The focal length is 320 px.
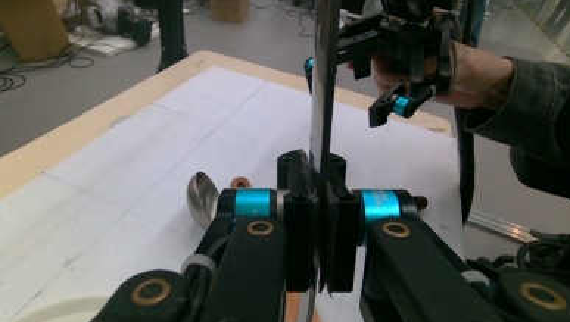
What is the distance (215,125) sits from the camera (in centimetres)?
50.9

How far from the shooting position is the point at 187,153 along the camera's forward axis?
0.448 meters

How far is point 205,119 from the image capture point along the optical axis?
1.697 feet

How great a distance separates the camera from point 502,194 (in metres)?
1.549

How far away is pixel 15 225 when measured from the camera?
323mm

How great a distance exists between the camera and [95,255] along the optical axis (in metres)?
0.311

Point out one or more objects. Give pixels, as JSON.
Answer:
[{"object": "shaft", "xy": [323, 74]}]

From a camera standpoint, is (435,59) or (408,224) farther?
(435,59)

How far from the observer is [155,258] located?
12.53 inches

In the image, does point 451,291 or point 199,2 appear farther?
point 199,2

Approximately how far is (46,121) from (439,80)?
173.6cm

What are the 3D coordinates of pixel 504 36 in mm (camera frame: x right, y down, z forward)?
(2431, -1388, 3575)

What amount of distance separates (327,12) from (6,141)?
173.4cm

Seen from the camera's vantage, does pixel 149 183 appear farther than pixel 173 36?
No

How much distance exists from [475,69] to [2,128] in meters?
1.801

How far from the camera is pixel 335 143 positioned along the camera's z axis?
51.5 centimetres

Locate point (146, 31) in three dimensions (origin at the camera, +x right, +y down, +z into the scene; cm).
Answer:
(-97.1, -90.8, 220.6)

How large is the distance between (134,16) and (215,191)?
2288 millimetres
